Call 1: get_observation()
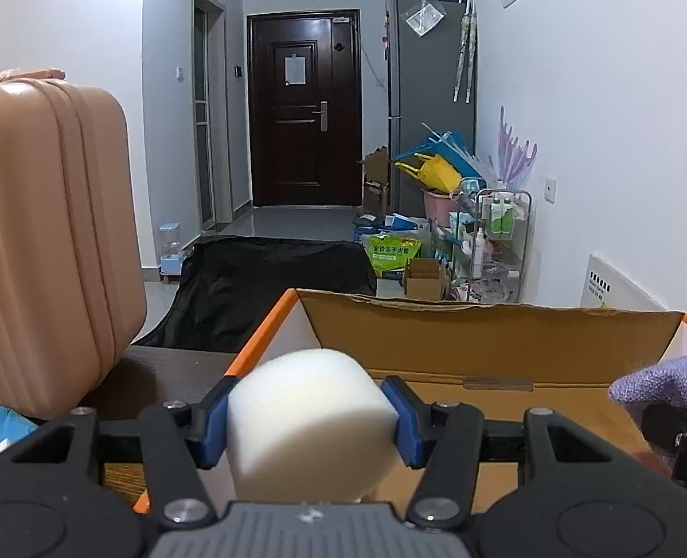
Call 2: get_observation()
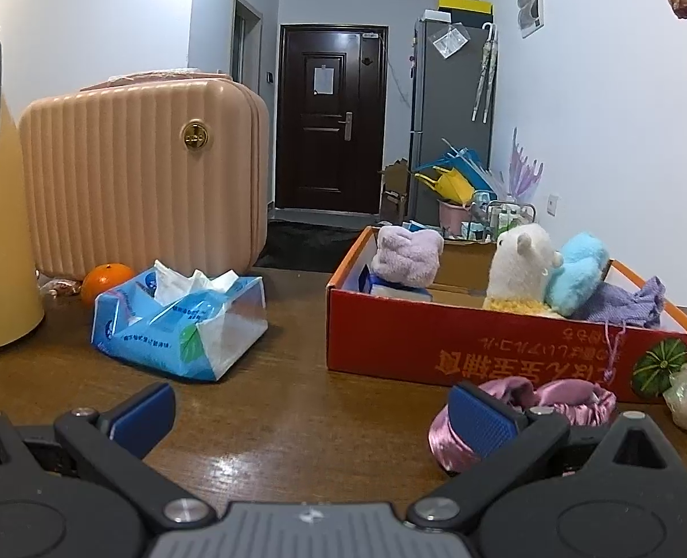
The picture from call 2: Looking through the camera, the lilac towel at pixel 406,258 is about 0.34 m away.
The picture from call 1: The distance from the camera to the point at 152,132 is 2.29 m.
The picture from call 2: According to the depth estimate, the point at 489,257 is 0.50 m from the camera.
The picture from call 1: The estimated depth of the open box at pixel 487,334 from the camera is 0.30 m.
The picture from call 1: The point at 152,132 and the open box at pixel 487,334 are 2.53 m apart.
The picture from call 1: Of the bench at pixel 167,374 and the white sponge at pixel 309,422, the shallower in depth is the white sponge.
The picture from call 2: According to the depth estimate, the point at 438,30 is 2.53 m from the camera.
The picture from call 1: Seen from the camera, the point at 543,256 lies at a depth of 1.58 m.
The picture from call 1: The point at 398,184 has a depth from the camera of 2.68 m.
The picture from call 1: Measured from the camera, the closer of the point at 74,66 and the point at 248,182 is the point at 74,66.
